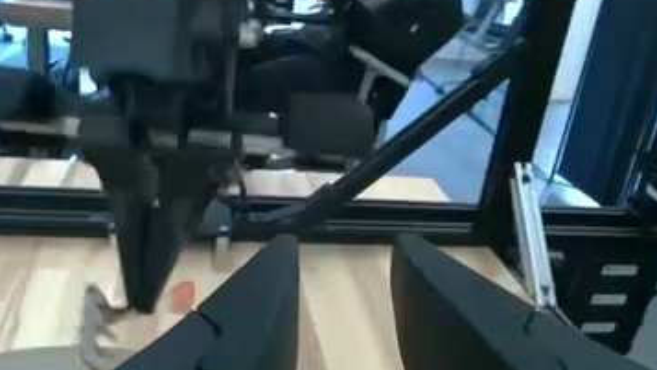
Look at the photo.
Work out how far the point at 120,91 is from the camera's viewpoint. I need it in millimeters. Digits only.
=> 262
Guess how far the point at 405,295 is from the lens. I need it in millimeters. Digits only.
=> 98
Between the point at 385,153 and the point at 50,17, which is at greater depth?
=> point at 50,17
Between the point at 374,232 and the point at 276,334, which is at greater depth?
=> point at 374,232
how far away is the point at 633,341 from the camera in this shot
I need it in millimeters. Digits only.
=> 785
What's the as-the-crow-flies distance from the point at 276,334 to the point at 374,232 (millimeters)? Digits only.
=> 591
